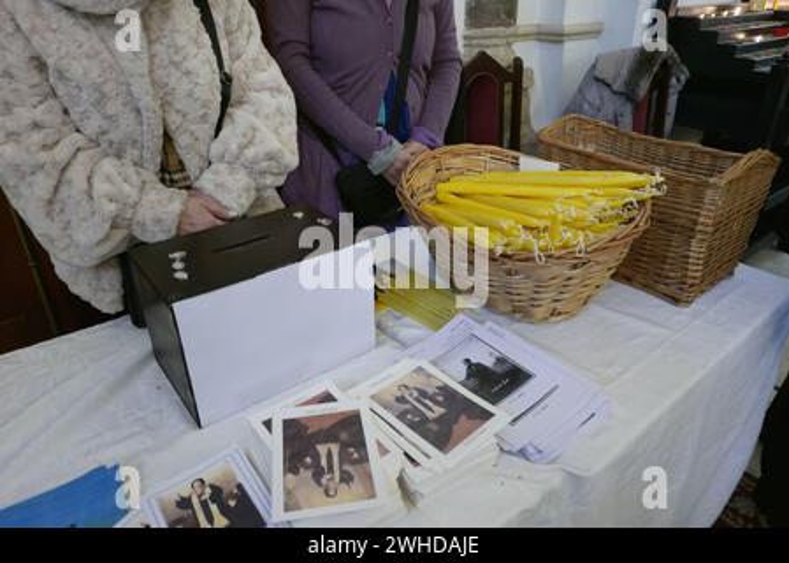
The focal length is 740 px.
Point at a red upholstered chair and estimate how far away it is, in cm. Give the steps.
Location: (489, 104)
Endpoints: (482, 143), (498, 62)
Size in pixels = sqrt((498 - 482)**2 + (143 - 62)**2) = 83 px
Physical size ~ 26.3 cm
Depth = focal length * physical size / size in pixels = 740 * 26.3 / 83 = 234.5 cm
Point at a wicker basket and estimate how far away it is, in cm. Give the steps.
Location: (519, 268)
Endpoints: (408, 169), (594, 294)
Size in pixels = sqrt((594 - 408)**2 + (294 - 169)**2) = 224 px
Physical size ~ 33.0 cm
Depth = focal length * physical size / size in pixels = 740 * 33.0 / 224 = 109.0 cm
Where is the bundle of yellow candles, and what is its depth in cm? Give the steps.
Location: (543, 206)
Endpoints: (424, 212), (663, 192)
Size in pixels = sqrt((663 - 424)**2 + (212 - 192)**2) = 240 px
Physical size ~ 35.7 cm
Depth = focal length * physical size / size in pixels = 740 * 35.7 / 240 = 110.1 cm
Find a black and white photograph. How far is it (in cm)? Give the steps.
Location: (433, 409)
Endpoints: (375, 386), (491, 431)
Size in pixels = sqrt((491 - 375)**2 + (431 - 386)**2) = 124 px
Physical size ~ 16.2 cm
Depth = focal length * physical size / size in pixels = 740 * 16.2 / 124 = 96.7 cm
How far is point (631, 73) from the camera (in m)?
2.730
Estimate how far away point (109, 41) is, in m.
1.110
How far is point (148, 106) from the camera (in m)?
1.148
